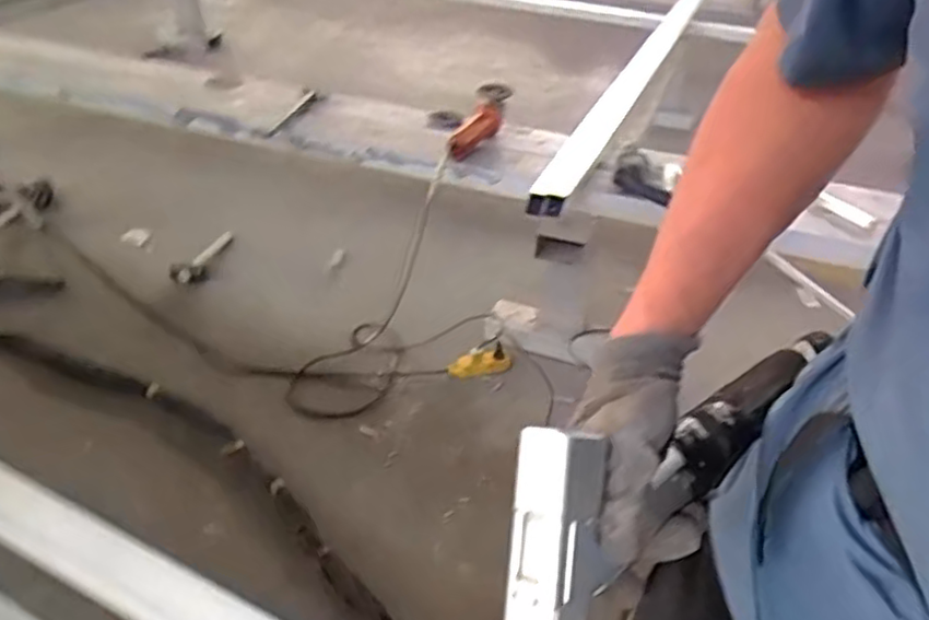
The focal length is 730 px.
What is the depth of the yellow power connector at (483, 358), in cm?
188.0
